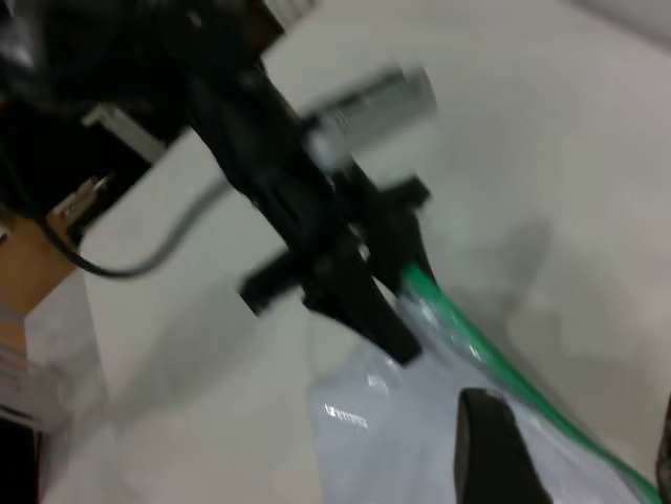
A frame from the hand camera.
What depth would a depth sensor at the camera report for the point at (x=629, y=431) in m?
0.377 m
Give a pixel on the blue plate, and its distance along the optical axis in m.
blue plate not found
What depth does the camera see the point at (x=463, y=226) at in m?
0.520 m
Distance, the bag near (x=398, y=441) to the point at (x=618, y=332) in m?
0.166 m
